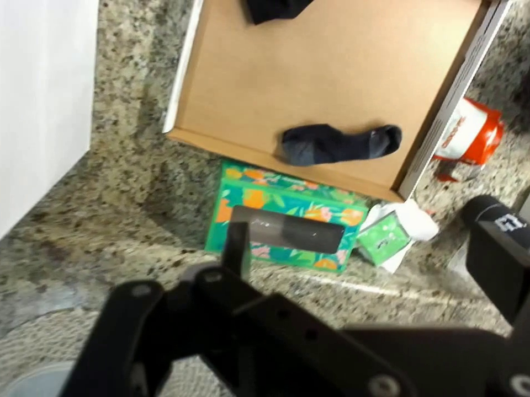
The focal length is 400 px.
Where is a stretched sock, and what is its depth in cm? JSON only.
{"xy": [339, 144], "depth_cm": 63.9}
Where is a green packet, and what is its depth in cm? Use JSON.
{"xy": [383, 239], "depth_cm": 70.8}
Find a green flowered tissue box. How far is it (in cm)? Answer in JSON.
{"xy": [284, 220], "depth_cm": 60.6}
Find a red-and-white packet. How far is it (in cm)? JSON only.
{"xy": [469, 132], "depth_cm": 62.7}
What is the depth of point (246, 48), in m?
0.57
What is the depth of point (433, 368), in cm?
8.5
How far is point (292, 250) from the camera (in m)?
0.63
